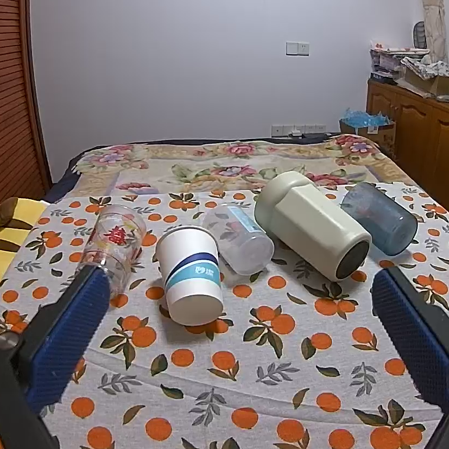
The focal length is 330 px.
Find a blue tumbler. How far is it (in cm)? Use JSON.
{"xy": [380, 217], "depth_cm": 40.6}
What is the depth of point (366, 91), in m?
2.45
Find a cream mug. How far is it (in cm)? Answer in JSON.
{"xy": [309, 225], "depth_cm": 36.5}
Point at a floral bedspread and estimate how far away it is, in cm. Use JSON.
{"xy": [223, 163], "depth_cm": 138.8}
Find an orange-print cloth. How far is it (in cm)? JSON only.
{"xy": [245, 385], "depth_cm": 24.2}
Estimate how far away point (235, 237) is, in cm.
36.7
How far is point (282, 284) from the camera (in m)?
0.36
